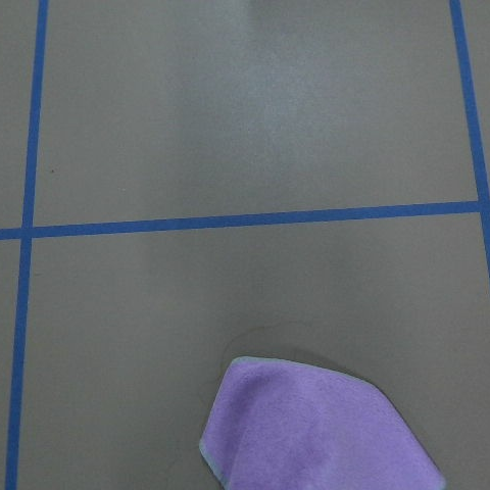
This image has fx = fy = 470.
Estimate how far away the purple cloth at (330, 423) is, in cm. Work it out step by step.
True size: about 14.9 cm
Endpoints: (207, 423), (404, 423)
Size in the image = 404 - 207 = 197 px
Depth = focal length * true size / size in the image = 470 * 14.9 / 197 = 35.5 cm
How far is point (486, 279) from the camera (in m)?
0.384
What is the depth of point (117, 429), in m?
0.380
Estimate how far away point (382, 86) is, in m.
0.425
